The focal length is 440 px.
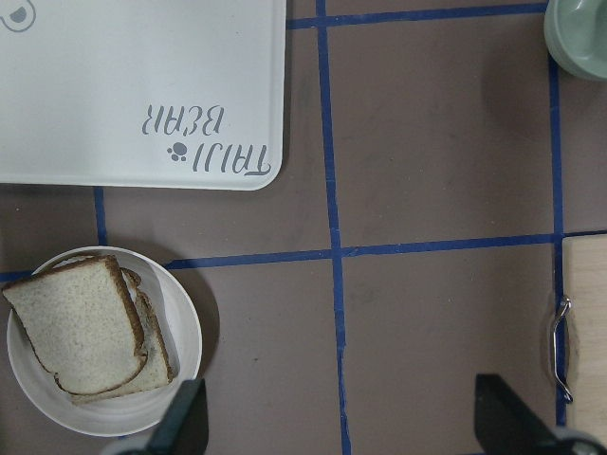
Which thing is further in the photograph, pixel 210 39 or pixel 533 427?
pixel 210 39

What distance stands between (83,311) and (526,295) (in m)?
0.454

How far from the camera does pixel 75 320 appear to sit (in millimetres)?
431

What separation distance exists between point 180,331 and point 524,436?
0.405 meters

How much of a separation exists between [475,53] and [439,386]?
1.156ft

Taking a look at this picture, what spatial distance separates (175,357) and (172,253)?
11.2 centimetres

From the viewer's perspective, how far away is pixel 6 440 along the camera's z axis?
49.1cm

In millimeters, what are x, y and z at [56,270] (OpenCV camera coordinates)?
(-238, 41, 420)

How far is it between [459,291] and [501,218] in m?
0.088

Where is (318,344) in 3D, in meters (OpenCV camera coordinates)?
(0.014, 0.126, 0.475)

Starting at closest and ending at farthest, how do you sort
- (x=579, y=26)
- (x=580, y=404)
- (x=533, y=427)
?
(x=533, y=427) → (x=579, y=26) → (x=580, y=404)

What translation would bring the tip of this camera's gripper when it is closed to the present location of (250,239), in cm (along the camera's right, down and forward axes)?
(-6.9, -4.5, 30.6)

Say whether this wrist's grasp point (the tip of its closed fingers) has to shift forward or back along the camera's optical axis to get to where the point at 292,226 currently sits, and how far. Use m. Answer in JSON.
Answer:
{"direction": "forward", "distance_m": 0.305}

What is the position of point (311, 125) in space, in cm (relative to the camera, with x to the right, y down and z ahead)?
(0.6, -10.6, 45.6)

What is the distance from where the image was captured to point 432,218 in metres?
0.463

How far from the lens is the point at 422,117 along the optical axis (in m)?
0.455

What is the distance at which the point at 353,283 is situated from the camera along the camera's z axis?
0.469 m

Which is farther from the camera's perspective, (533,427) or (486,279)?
(486,279)

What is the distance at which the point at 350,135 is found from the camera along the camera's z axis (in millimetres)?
457

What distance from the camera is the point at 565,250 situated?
461 millimetres

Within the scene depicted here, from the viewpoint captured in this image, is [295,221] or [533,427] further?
[295,221]

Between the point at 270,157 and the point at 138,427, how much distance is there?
0.315m

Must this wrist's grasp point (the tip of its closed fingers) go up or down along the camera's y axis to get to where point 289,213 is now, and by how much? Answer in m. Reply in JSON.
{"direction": "up", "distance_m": 0.072}

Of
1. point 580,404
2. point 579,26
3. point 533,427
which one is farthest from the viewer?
point 580,404

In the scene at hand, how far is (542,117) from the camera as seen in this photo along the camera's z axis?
0.455 metres

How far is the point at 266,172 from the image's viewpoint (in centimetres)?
45.9

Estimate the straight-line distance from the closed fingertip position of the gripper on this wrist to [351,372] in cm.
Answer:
33.4
